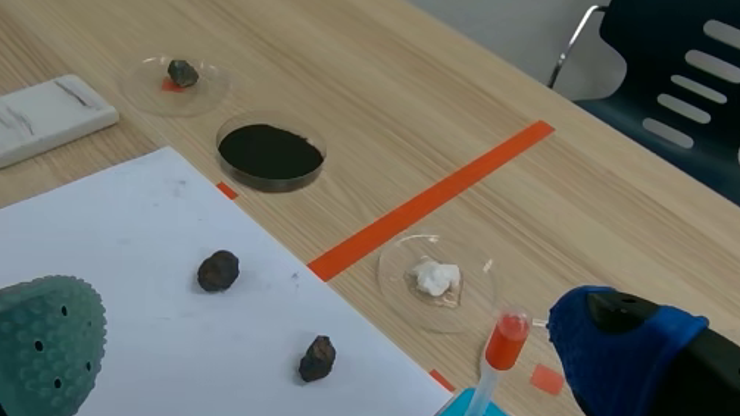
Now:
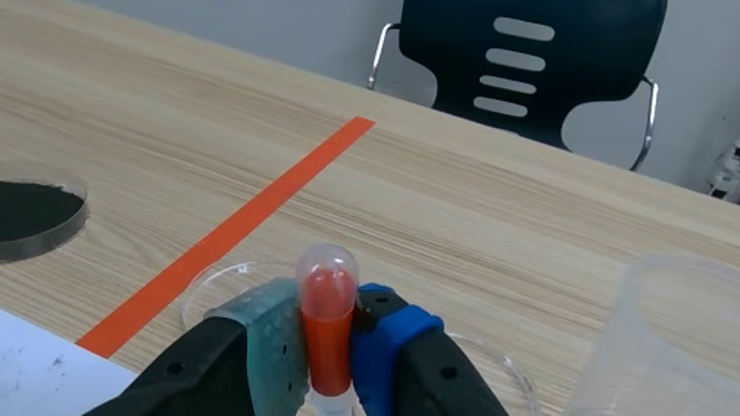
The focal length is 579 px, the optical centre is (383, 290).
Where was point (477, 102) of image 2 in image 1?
[661, 98]
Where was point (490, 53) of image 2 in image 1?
[690, 54]
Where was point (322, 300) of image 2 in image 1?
[508, 330]
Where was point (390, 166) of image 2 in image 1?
[557, 176]
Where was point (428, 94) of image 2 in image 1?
[615, 79]
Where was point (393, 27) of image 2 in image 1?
[599, 9]
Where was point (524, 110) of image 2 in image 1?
[707, 118]
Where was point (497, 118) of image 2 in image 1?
[677, 120]
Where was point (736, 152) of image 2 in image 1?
out of view
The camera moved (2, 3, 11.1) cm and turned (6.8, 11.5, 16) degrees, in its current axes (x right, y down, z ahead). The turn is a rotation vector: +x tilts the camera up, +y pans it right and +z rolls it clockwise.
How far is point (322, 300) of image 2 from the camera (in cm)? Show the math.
Same point in image 1: (508, 330)
Lens distortion: small
With the camera's turn undone = (508, 330) rotated by (-6.8, -11.5, -16) degrees = (408, 378)
Disparity in x = 408 - 322 = 86 px
Pixels from centre = 408 - 383 = 25 px
Depth = (focal length * move right - pixels from centre * move ahead) / disparity = (579 * 2 - 25 * 11.1) / 86 = (1158 - 277.5) / 86 = 880.5 / 86 = 10.2 cm
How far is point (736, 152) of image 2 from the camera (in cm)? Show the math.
Same point in image 1: out of view, so can't triangulate
Estimated depth ~ 150.3 cm
